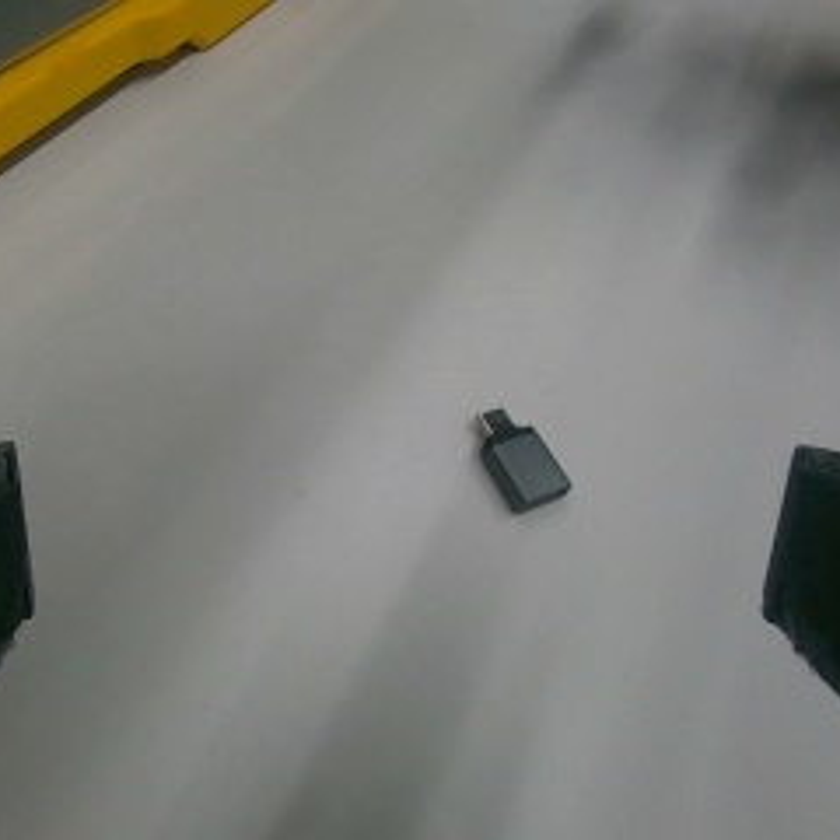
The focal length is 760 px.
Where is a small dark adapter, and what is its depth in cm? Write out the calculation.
Position in the image: (533, 481)
Opposite edges: (491, 412), (545, 503)
Span in the image = √((545 - 491)² + (503 - 412)²) = 106 px
True span ≈ 2.6 cm
Distance from the camera = focal length × true span / span in the image = 760 × 2.6 / 106 = 18.6 cm
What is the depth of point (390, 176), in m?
0.25
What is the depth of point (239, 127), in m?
0.26
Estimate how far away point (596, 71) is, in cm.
30.5
